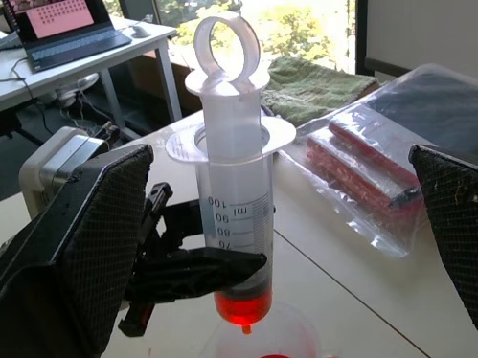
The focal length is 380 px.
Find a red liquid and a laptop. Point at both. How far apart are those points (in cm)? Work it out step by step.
Red liquid: pixel (244, 312), depth: about 23.9 cm
Laptop: pixel (58, 17), depth: about 132.0 cm
Gap in the image plane: about 83.8 cm
Depth gap = 132.0 - 23.9 = 108.1 cm
Distance = sqrt(gap in the image plane^2 + depth gap^2) = sqrt(83.8^2 + 108.1^2) = 136.8 cm
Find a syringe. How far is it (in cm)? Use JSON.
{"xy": [231, 149], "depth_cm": 18.6}
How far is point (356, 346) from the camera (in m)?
0.326
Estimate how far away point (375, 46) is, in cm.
93.4
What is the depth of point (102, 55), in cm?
120.2
